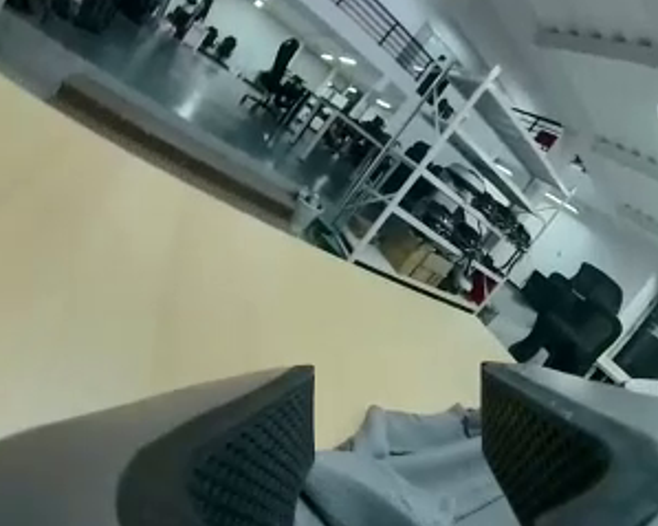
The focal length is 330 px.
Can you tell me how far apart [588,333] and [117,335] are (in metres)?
1.745

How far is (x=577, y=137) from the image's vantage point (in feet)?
10.523

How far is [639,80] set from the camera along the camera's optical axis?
1800mm

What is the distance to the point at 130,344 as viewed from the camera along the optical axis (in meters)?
0.208

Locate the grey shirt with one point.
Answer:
(353, 498)

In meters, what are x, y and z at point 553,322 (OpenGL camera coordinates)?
(1.142, -0.348, -1.492)

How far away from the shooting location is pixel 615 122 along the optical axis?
2655 millimetres

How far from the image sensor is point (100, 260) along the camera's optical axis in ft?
0.788

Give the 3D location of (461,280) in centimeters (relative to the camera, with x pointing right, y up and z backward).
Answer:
(140.5, -21.7, -340.6)

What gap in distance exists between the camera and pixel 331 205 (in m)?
2.958

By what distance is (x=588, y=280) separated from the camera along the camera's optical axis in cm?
133.7

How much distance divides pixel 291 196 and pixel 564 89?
3.187 metres

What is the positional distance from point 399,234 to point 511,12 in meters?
2.346

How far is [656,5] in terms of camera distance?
3.541 feet

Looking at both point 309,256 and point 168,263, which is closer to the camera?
point 168,263

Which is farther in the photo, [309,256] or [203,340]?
[309,256]

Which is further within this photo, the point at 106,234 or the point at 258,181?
the point at 258,181

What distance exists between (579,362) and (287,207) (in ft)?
7.185
